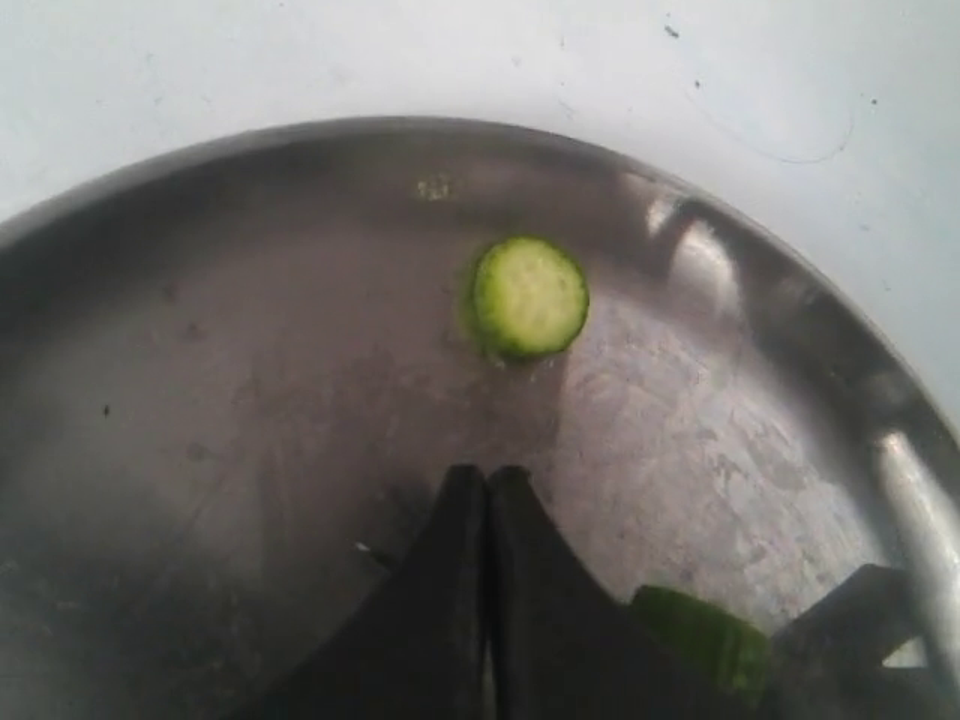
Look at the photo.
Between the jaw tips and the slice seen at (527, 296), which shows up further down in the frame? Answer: The jaw tips are further down in the frame.
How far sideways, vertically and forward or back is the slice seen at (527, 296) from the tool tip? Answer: 0.008 metres to the right, 0.028 metres up and 0.034 metres forward to reach the slice seen at (527, 296).
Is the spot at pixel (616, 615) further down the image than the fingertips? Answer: Yes.
